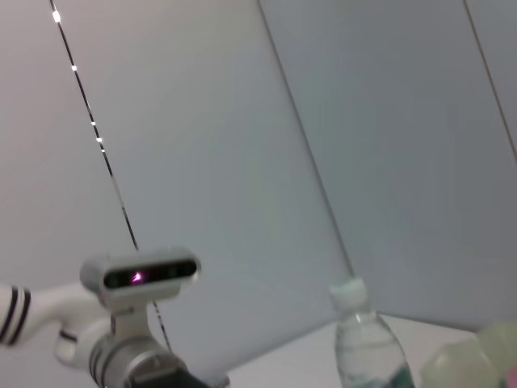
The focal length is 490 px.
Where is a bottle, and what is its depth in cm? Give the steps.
Location: (370, 359)
Edge pixels: (335, 345), (390, 331)
Span in pixels = √((390 − 335)² + (345 − 331)²) = 57 px
True span ≈ 4.8 cm
Depth = focal length × true span ÷ span in pixels = 490 × 4.8 ÷ 57 = 41.3 cm
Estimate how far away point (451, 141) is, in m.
0.613
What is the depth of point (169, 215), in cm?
81.6
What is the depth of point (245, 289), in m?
0.858
